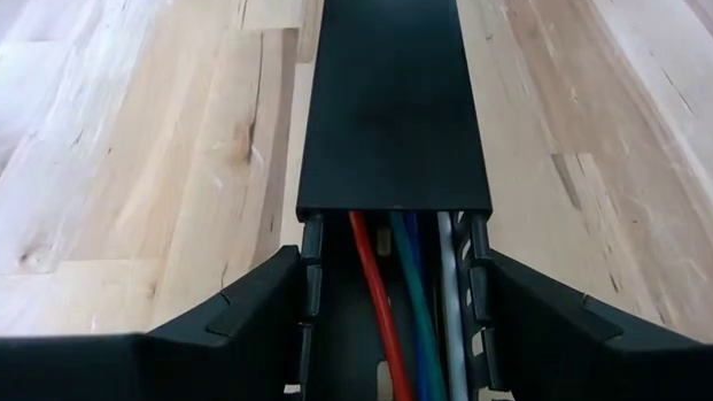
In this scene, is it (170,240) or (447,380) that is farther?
(170,240)

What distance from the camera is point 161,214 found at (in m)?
0.156

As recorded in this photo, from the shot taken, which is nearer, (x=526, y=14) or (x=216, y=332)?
(x=216, y=332)

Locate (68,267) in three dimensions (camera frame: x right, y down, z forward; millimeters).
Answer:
(-113, 26, 145)

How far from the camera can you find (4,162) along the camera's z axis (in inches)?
6.82

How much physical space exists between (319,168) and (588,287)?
10.8 cm

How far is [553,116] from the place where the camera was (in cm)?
17.5

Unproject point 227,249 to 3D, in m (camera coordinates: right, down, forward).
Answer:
(-0.050, 0.019, 0.146)

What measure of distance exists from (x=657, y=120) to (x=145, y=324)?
0.770 feet

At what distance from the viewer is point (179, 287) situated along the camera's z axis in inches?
5.47

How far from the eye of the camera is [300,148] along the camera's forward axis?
0.560ft

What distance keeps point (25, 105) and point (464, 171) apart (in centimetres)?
22.5

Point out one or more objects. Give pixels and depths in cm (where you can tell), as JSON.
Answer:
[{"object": "black lid", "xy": [390, 97], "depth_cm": 11.0}, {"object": "cables", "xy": [381, 310]}]

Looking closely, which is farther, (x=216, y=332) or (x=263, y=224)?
(x=263, y=224)

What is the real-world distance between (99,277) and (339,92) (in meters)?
0.117

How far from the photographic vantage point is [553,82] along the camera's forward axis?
18.7 cm

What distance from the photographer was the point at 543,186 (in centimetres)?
15.6

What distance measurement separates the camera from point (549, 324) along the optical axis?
2.76 inches
